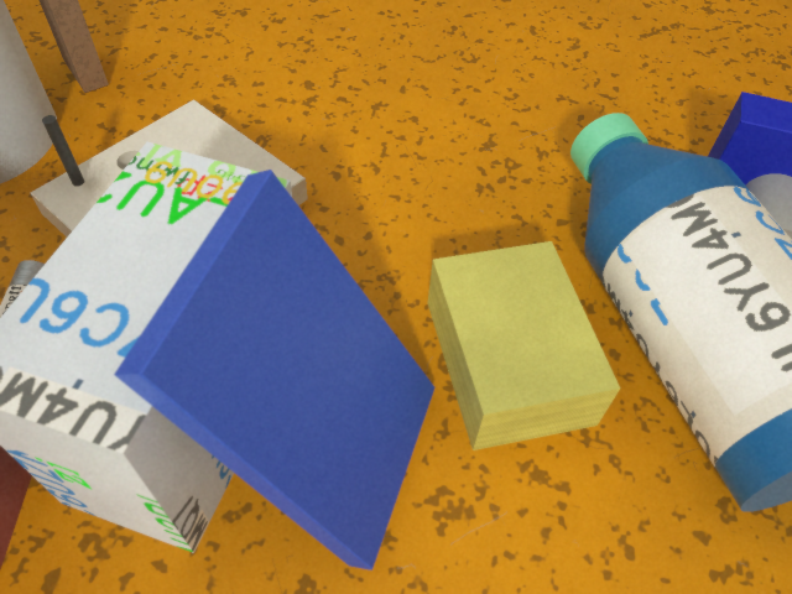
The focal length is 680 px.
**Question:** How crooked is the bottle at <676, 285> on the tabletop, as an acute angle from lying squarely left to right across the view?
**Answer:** Approx. 72 degrees.

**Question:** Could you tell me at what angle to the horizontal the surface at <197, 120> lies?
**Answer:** Approx. 0 degrees.

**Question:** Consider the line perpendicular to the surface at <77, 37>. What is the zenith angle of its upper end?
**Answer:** Approx. 90 degrees.

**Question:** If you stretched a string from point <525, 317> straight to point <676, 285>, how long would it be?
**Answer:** Approx. 2 inches.

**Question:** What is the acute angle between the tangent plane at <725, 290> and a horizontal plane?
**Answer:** Approx. 33 degrees.

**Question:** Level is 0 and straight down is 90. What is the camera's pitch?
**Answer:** Approx. 54 degrees.

